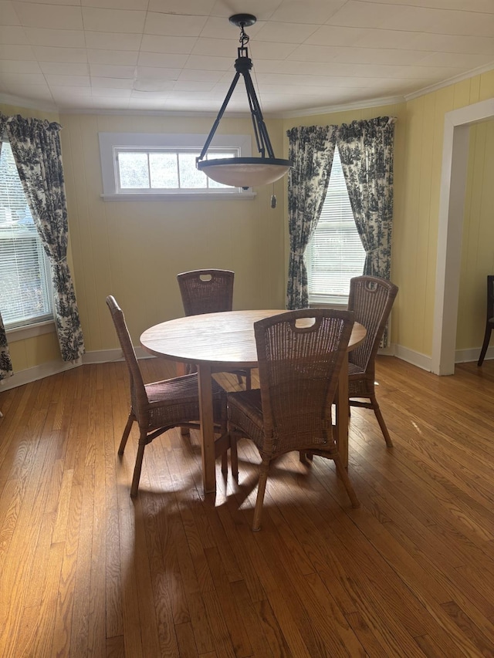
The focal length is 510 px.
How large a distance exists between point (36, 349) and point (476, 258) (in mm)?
4155

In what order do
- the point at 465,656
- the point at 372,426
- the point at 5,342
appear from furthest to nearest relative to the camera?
the point at 5,342, the point at 372,426, the point at 465,656

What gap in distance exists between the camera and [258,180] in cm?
264

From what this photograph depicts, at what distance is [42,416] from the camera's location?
376 cm

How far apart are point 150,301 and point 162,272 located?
1.04 feet

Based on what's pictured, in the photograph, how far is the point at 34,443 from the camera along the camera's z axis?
10.8 ft

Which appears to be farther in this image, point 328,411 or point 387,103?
point 387,103

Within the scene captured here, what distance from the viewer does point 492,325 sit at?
14.9 feet

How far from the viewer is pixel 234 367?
2354 millimetres

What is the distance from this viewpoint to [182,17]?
2.58 meters

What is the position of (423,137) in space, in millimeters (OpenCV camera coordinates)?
(1546, -1678, 4441)

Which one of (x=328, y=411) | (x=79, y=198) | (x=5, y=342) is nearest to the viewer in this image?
(x=328, y=411)

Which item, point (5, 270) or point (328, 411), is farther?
point (5, 270)

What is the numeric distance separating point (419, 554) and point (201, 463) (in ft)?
4.37

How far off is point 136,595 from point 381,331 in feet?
6.20

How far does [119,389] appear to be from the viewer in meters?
4.30

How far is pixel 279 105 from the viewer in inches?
186

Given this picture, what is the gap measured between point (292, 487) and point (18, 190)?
3513 mm

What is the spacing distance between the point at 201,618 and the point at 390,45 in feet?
10.7

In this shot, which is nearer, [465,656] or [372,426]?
[465,656]

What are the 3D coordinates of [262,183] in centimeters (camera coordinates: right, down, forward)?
(8, -77, 269)

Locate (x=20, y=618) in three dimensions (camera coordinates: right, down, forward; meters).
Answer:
(-0.82, 1.05, 1.84)

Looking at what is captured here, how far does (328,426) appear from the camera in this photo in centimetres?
239
